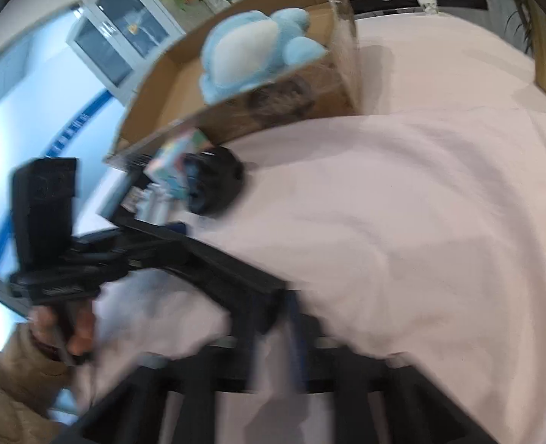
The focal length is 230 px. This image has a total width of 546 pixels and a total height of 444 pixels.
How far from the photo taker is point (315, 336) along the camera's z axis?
75 millimetres

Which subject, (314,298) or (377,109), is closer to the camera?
(314,298)

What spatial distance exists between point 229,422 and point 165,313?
116 millimetres

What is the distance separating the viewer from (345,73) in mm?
178

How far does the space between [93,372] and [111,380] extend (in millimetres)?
62

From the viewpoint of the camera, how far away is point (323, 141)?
20.7 cm

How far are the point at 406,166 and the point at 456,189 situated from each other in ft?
0.141

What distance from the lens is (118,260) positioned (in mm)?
124

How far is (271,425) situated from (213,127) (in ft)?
0.897

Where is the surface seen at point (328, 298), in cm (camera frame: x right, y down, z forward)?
(3.2, 4.4, 12.9)

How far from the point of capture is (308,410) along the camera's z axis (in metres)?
0.095

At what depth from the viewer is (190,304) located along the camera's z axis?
0.179 m

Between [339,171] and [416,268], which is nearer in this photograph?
[416,268]

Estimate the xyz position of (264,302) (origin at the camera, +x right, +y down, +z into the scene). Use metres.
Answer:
(-0.005, 0.041, 0.115)

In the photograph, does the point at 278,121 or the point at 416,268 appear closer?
the point at 416,268

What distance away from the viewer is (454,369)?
2.81 inches

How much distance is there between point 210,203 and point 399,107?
0.210 meters

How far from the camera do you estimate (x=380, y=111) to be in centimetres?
20.3

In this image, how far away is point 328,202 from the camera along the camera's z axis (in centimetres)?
16.8

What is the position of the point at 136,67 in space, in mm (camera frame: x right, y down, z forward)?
(-851, -990, 1062)
